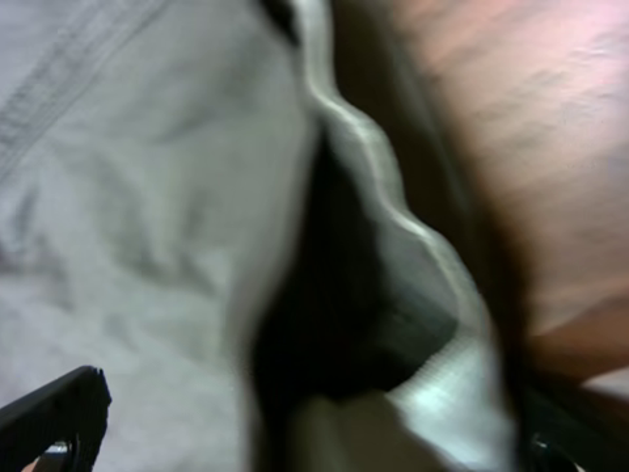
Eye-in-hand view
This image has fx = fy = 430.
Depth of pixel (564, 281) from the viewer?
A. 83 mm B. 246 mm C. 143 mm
A.
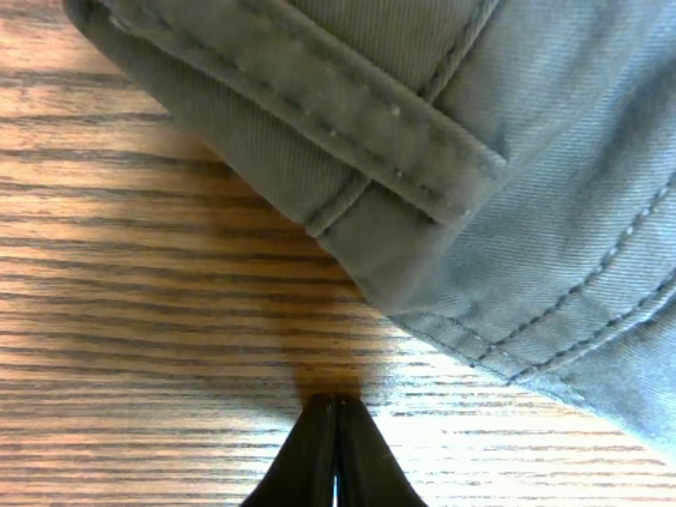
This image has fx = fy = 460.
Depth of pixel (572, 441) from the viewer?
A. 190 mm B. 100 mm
B.
